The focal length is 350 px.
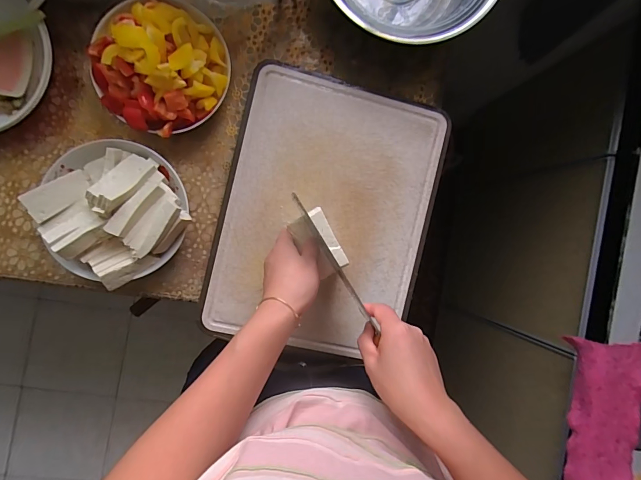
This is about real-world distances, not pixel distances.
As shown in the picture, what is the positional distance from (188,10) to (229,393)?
0.473 m

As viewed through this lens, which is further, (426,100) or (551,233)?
(551,233)

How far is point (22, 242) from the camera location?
1.568 feet

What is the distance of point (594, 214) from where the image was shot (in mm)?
714

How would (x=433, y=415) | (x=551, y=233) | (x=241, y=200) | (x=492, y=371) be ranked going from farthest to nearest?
(x=492, y=371) → (x=551, y=233) → (x=241, y=200) → (x=433, y=415)

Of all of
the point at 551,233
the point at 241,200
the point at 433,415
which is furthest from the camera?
the point at 551,233

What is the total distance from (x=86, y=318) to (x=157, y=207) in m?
0.944

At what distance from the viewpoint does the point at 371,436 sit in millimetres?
363

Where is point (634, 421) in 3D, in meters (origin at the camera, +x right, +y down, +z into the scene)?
(0.535, 0.309, 0.604)

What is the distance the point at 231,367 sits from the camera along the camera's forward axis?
317 mm

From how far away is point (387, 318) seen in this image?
0.377 m

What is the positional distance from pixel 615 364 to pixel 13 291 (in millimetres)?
1552

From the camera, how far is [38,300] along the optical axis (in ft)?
3.752

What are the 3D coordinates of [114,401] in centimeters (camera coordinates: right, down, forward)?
(-68.6, 54.1, 118.2)

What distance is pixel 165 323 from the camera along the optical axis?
4.036 feet

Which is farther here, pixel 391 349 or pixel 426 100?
pixel 426 100

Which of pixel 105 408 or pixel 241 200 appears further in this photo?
pixel 105 408

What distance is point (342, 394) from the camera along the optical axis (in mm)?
398

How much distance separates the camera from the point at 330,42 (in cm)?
52.6

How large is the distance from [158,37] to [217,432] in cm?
43.8

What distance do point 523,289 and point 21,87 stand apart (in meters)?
1.038

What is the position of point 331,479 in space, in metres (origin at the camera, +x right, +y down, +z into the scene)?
(0.008, 0.161, 0.238)

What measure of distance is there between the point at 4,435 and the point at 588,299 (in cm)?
167.7
